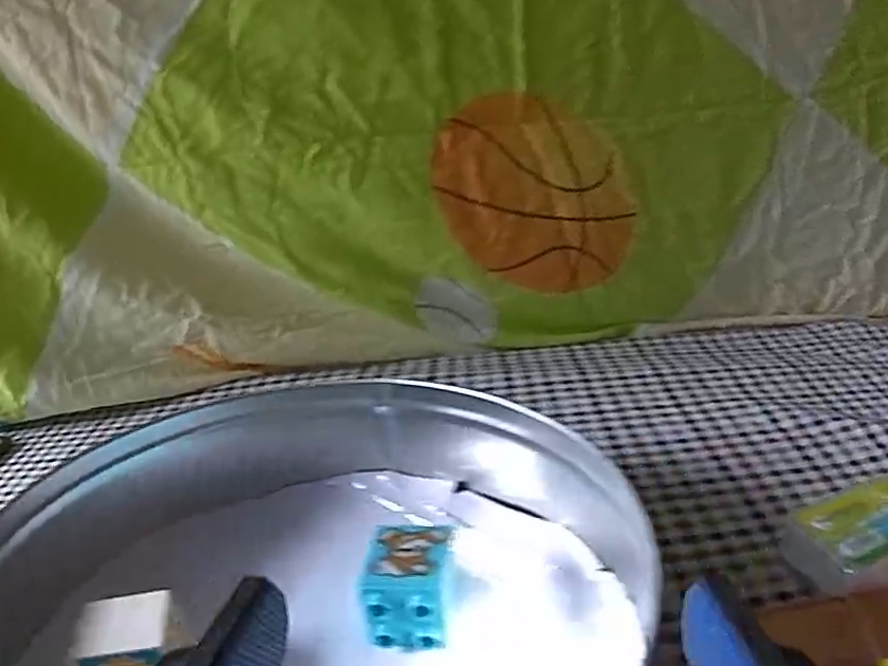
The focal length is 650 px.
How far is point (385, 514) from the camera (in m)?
0.315
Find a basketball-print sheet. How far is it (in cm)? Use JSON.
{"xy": [396, 66], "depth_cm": 39.9}
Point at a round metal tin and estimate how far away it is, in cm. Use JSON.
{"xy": [608, 499], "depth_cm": 22.8}
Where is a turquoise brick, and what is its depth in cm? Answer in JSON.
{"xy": [404, 580], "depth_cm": 22.4}
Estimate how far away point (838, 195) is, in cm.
48.5
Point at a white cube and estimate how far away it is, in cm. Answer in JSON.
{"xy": [127, 631], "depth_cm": 19.9}
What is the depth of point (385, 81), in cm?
40.3
